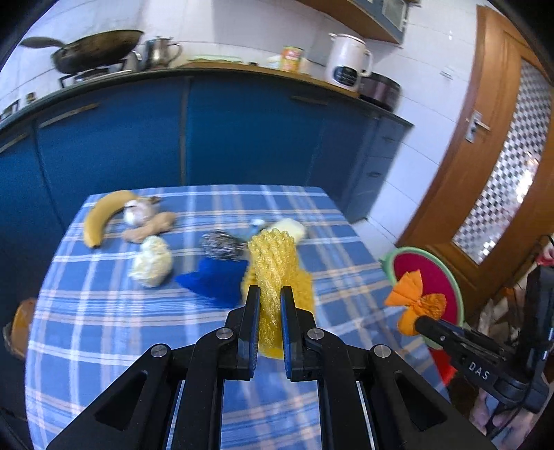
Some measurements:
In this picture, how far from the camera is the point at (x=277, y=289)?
It's about 11.8 cm away.

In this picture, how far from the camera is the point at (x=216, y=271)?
It's about 21.6 cm away.

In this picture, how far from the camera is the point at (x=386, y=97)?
It's about 89.2 cm away.

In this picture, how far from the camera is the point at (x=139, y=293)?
It's about 22.0 cm away.

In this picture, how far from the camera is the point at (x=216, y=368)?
It's about 5.6 cm away.

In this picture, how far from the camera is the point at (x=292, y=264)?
It's about 13.1 cm away.

